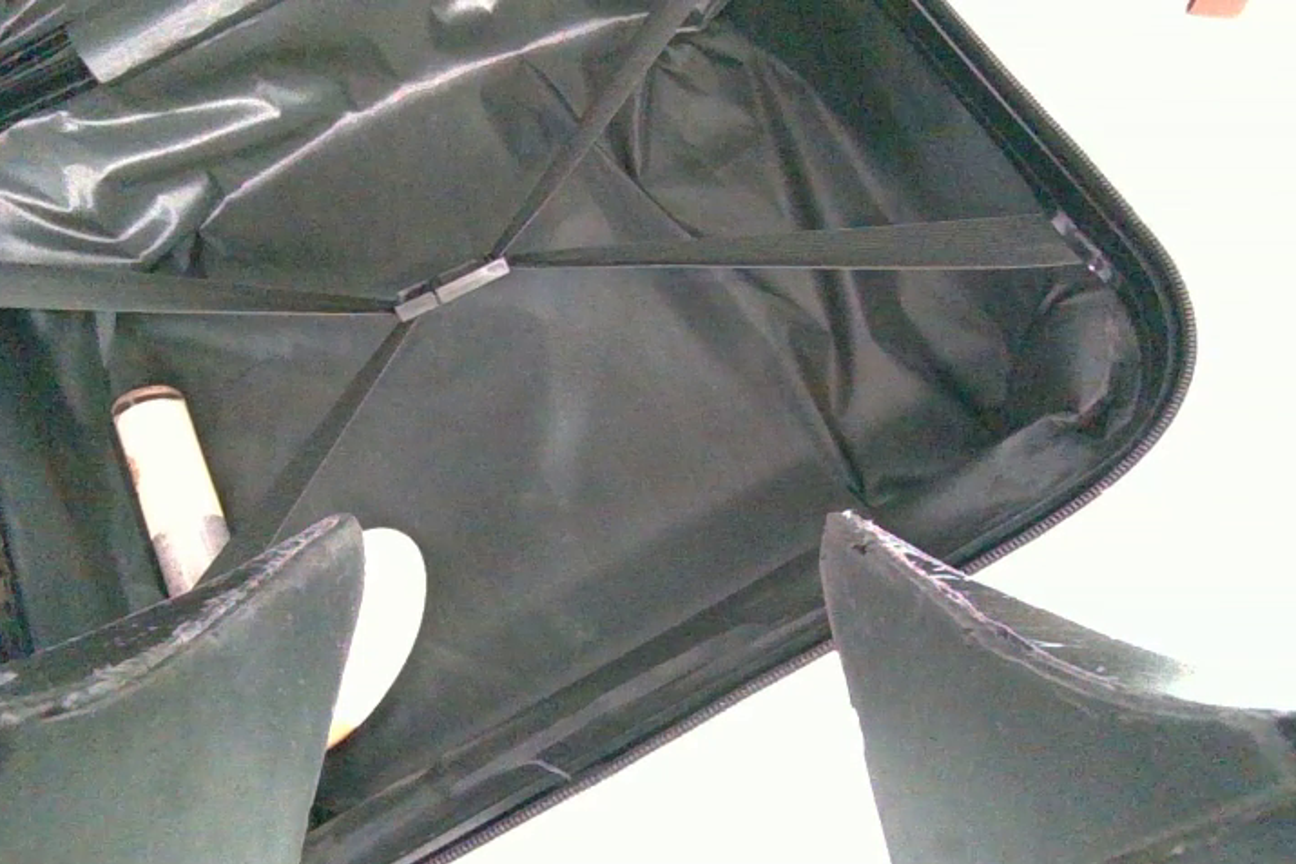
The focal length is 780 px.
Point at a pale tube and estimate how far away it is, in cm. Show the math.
Position in the image: (169, 486)
Opposite edges: (136, 499), (208, 474)
Size in the image = sqrt((208 - 136)^2 + (499 - 474)^2) = 76 px
True size ≈ 3.3 cm
Depth = focal length * true size / size in the image = 780 * 3.3 / 76 = 33.9 cm
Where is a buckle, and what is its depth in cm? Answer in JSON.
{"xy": [450, 290], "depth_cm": 28.7}
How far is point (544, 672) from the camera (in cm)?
32.5
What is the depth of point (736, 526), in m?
0.331
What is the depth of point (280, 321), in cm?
39.3
